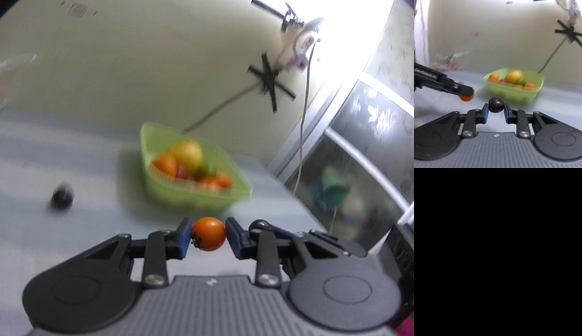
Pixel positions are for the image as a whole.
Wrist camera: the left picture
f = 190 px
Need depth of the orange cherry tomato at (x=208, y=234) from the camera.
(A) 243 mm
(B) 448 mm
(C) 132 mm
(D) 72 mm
(C)
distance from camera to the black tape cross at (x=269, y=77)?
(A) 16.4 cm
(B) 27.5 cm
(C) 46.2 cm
(C)
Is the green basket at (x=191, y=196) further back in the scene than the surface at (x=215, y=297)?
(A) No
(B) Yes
(B)
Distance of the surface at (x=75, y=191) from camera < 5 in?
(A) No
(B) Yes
(A)
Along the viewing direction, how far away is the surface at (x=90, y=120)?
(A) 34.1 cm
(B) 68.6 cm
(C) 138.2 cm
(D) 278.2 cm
(A)
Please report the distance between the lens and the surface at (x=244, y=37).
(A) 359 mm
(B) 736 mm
(A)
